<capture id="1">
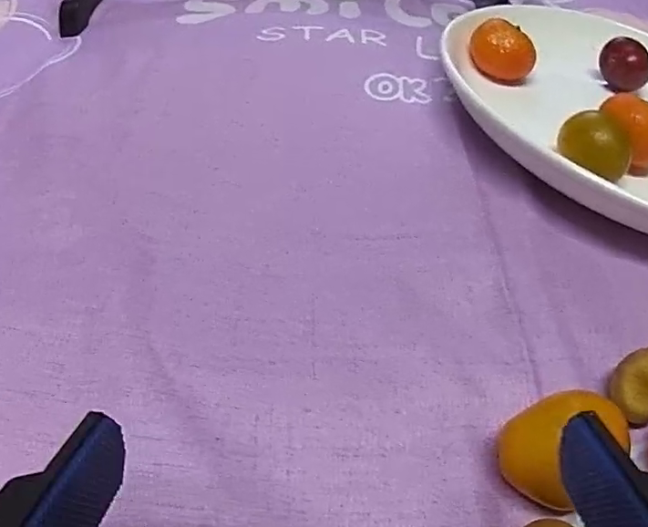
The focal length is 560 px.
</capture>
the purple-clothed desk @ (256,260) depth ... 0.22 m
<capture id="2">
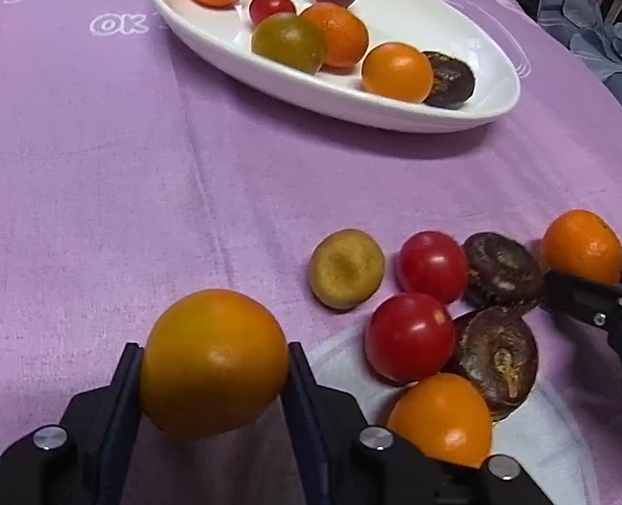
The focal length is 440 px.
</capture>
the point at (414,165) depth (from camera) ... 0.22 m
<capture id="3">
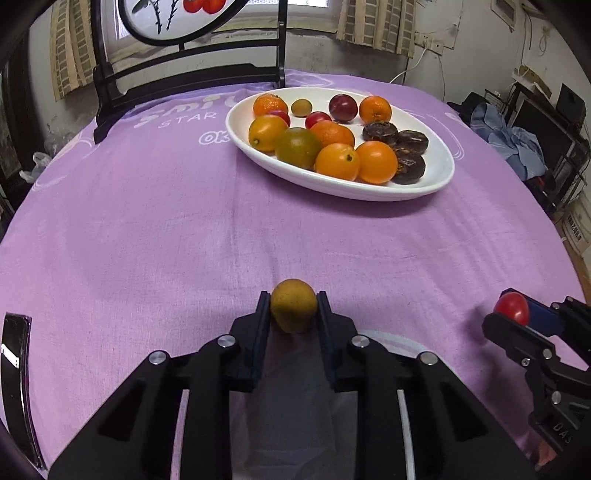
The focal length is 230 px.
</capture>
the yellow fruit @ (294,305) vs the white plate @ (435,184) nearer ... the yellow fruit
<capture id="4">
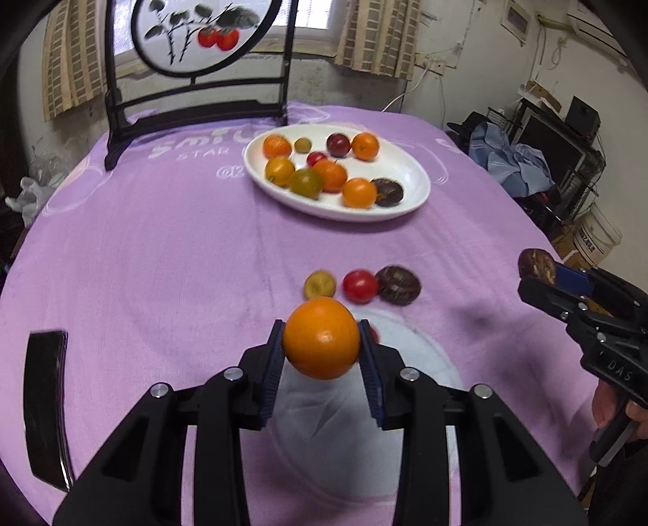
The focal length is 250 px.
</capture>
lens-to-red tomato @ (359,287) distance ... 0.20 m
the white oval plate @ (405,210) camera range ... 0.25 m
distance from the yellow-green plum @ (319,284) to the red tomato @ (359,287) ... 0.03 m
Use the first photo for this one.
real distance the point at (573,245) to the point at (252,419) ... 0.16 m
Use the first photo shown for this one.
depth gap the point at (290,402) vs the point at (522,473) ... 0.03 m
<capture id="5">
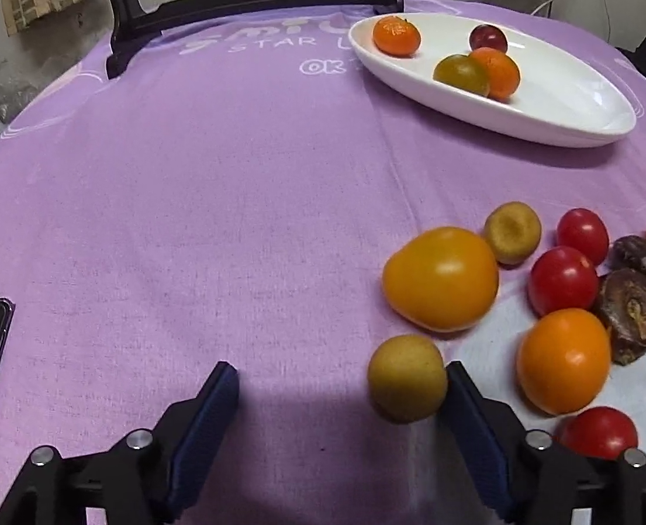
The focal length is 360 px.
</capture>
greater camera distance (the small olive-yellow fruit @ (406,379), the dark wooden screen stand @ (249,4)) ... the dark wooden screen stand
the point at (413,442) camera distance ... 0.10 m
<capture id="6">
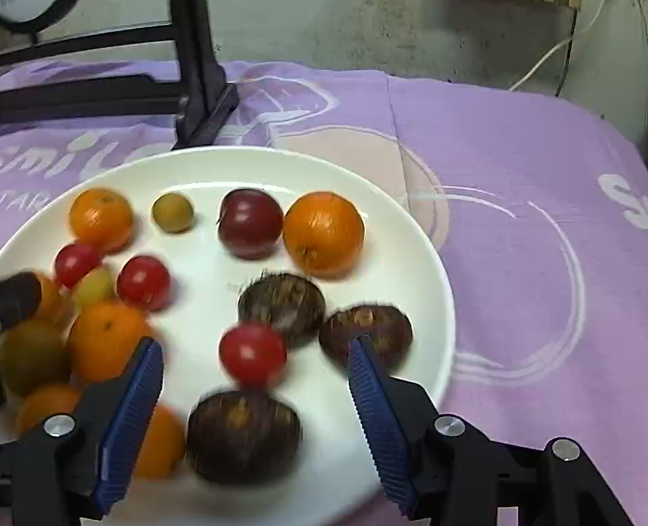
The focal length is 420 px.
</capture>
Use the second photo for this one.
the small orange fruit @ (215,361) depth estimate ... 0.09 m
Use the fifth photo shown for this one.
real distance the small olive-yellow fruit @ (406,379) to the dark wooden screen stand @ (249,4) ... 0.46 m
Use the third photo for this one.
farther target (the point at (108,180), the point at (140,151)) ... the point at (140,151)
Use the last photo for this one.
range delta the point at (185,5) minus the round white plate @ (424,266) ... 0.04 m
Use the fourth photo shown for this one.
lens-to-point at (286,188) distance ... 0.28 m
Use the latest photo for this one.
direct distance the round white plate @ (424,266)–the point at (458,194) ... 0.10 m
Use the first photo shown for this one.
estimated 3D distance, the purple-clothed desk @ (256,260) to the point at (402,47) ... 0.21 m
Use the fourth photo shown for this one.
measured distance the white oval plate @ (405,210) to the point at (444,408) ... 0.22 m
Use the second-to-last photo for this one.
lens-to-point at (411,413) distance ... 0.10 m
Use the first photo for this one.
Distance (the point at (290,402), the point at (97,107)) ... 0.21 m
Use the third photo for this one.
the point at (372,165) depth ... 0.17 m
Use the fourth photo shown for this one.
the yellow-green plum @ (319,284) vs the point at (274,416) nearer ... the point at (274,416)
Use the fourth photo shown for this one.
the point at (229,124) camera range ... 0.41 m
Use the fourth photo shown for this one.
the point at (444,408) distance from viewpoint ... 0.06 m
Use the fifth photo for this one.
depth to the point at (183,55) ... 0.32 m
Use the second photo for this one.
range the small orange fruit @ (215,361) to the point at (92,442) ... 0.03 m
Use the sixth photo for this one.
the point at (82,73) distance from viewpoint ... 0.43 m
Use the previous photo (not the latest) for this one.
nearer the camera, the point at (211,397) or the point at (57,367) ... the point at (211,397)
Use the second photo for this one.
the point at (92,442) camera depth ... 0.07 m
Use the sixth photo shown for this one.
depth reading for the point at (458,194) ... 0.28 m
